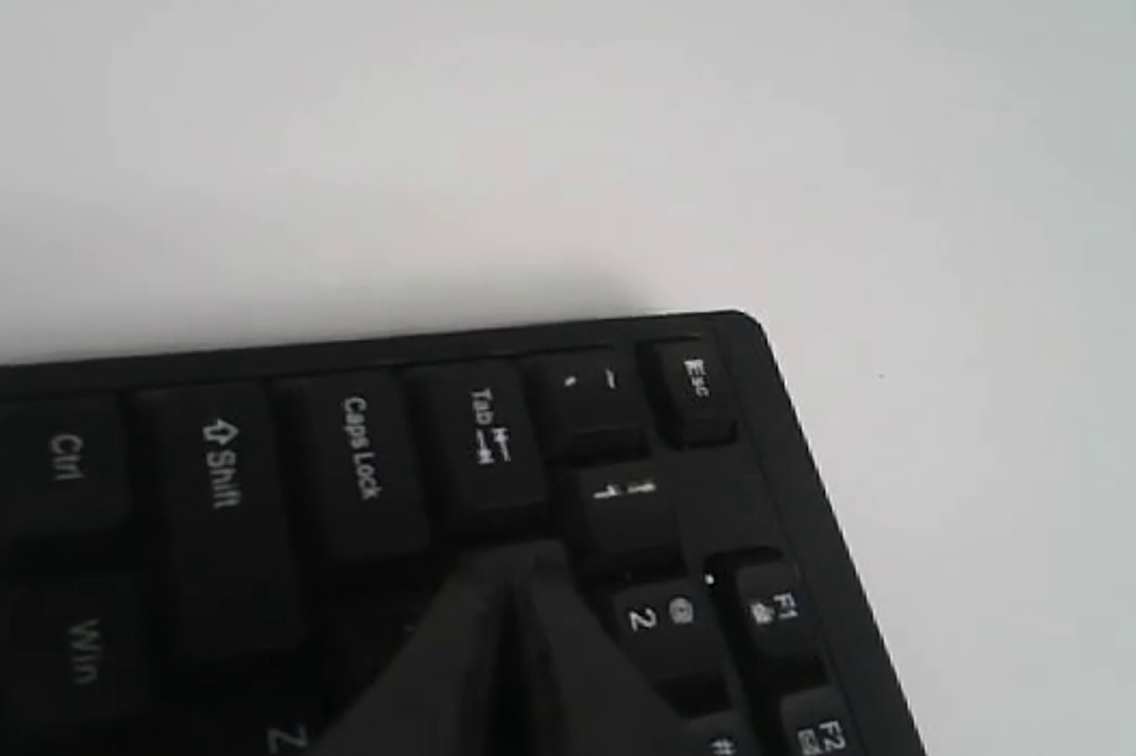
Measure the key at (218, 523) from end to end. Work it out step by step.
Physical size: about 3.7 cm
Edge pixels: (199, 388), (238, 657)
Apparent size = sqrt((238 - 199)^2 + (657 - 388)^2) = 272 px
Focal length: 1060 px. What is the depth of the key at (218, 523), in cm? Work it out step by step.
Distance from the camera = focal length * physical size / apparent size = 1060 * 3.7 / 272 = 14.4 cm
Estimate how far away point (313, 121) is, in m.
0.195
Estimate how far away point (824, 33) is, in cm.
26.1
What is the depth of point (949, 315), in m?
0.233
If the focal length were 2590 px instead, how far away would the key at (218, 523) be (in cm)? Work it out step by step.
Distance from the camera = focal length * physical size / apparent size = 2590 * 3.7 / 272 = 35.2 cm
